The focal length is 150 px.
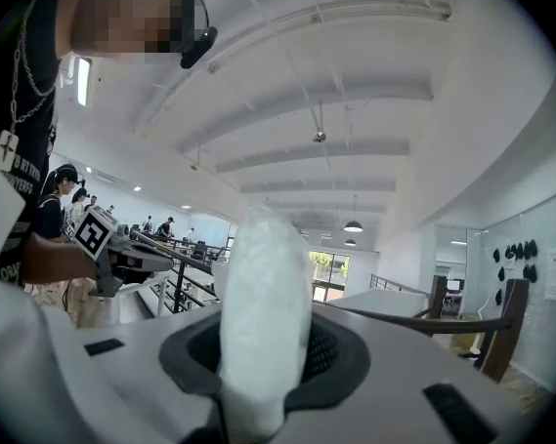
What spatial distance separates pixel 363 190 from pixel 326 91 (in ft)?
10.036

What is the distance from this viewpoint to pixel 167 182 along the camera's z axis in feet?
11.900

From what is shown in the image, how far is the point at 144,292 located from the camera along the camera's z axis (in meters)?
1.753

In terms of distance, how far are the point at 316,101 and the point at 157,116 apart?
292.0 cm

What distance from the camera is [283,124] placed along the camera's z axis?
263.2cm

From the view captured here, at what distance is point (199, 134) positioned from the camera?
9.767 feet

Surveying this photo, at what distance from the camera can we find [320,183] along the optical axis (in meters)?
4.601

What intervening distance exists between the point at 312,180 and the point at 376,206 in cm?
267.7

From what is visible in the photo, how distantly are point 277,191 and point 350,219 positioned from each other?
131.45 inches

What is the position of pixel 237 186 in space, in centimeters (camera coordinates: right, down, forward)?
(-156.7, -138.8, 558.4)

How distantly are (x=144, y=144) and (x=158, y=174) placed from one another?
0.922 meters

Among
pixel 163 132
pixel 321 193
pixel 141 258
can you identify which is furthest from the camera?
pixel 321 193

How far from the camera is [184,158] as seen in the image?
12.487 ft

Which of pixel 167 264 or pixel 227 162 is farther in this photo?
pixel 227 162

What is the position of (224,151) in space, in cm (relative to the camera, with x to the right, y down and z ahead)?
(-150.5, -200.2, 379.4)

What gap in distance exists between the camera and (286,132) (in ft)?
9.366

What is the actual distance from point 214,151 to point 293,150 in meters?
2.247

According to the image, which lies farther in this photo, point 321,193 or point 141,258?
point 321,193

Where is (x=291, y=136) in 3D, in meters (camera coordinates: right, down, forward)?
(0.312, -1.874, 2.958)

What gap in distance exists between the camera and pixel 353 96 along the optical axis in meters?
1.610

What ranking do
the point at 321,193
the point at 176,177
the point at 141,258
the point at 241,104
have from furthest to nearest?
the point at 321,193
the point at 176,177
the point at 241,104
the point at 141,258

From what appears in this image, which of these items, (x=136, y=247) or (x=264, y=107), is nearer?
(x=136, y=247)

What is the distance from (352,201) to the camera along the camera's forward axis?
5.087 metres
